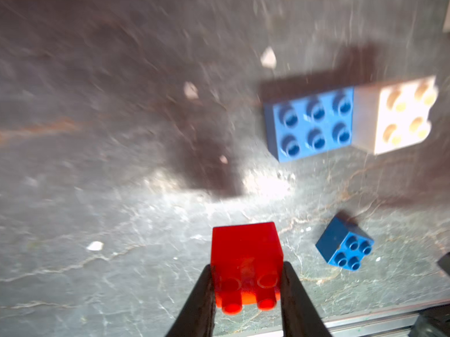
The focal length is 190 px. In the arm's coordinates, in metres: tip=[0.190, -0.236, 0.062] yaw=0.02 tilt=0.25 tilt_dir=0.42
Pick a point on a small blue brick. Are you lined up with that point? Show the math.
Small blue brick: pixel (309, 124)
Going straight down, the gripper lands at: (247, 273)
Offset right in the picture ≈ 0.044 m
Offset up in the picture ≈ 0.061 m
Picture right, in the arm's axes = (cos(yaw), sin(yaw)) = (cos(0.02), sin(0.02)) = (1.000, 0.020)
Picture up, in the arm's axes = (-sin(yaw), cos(yaw)) = (-0.020, 1.000)
Move = offset right · picture right + offset up · picture up = 0.044 · (1.000, 0.020) + 0.061 · (-0.020, 1.000) = (0.043, 0.062) m
Goal = tip + move = (0.190, -0.236) + (0.043, 0.062) = (0.233, -0.174) m
Length of the move = √(0.043² + 0.062²) = 0.075 m
Lined up (within 0.02 m)? 0.075 ≥ 0.02, so no
